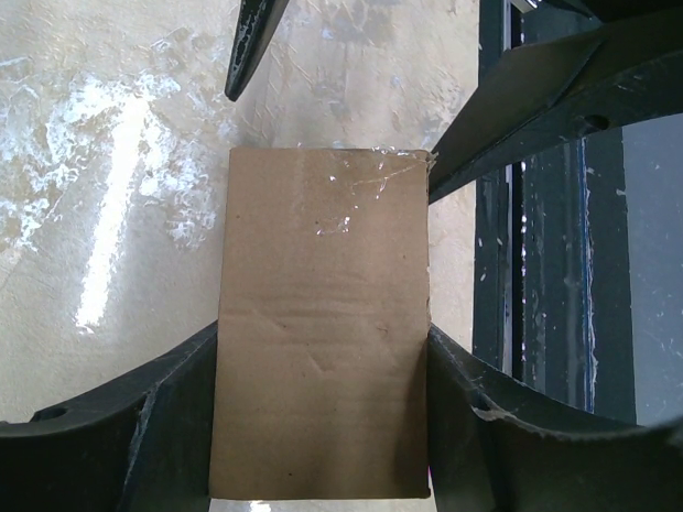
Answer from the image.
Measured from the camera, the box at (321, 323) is 12 centimeters away.
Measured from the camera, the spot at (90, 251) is 20 centimeters away.
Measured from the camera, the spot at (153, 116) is 23 centimeters away.
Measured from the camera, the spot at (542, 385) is 29 centimeters away.
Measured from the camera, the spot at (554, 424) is 7 centimeters away.
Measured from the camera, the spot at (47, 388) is 19 centimeters away.
